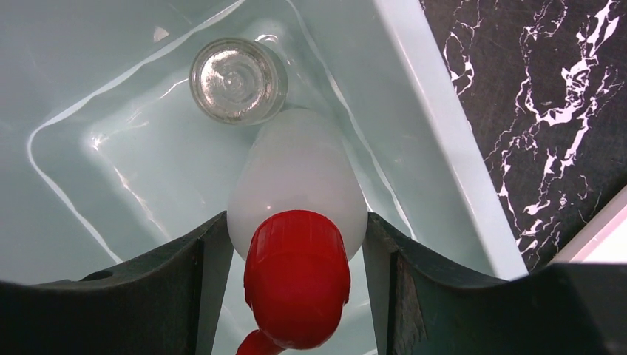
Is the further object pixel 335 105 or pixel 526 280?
pixel 335 105

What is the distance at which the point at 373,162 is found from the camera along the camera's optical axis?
208 mm

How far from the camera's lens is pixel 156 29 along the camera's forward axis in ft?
0.695

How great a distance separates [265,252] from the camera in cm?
9.4

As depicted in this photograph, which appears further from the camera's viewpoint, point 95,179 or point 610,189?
point 610,189

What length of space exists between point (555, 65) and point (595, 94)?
0.043 meters

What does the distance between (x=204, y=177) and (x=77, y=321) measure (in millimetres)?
193

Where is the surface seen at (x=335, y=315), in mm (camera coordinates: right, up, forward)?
(6, -38, 89)

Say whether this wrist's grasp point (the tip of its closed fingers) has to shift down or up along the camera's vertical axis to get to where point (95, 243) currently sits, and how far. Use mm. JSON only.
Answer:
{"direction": "down", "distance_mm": 23}

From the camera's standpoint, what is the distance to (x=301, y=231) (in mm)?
99

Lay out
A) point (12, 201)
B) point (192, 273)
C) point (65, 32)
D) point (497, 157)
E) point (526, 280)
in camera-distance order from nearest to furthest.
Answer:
1. point (526, 280)
2. point (192, 273)
3. point (12, 201)
4. point (65, 32)
5. point (497, 157)

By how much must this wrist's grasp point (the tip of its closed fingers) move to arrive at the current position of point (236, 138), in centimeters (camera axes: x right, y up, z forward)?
(-4.8, 4.8, 8.3)

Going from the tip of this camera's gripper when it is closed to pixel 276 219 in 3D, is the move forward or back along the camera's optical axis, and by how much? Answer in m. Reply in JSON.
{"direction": "back", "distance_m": 0.044}

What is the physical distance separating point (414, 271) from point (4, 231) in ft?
0.639

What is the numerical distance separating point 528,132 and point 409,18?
0.717 ft

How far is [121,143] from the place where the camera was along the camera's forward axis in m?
0.226

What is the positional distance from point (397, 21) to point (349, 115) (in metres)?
0.108

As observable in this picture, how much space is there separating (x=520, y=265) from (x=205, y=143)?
0.659 ft

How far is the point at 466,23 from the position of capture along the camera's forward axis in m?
0.226

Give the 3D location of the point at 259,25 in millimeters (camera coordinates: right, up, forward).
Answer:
(-33, 94, 193)

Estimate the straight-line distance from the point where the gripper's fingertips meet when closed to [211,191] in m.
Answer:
0.116

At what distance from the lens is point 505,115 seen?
247mm

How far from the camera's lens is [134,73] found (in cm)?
17.9

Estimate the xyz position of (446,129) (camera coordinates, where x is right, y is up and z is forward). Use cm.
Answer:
(4.0, 1.6, 9.7)

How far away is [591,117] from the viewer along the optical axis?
0.252 meters

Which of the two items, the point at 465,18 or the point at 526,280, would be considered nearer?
the point at 526,280

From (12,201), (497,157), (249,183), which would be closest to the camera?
(249,183)
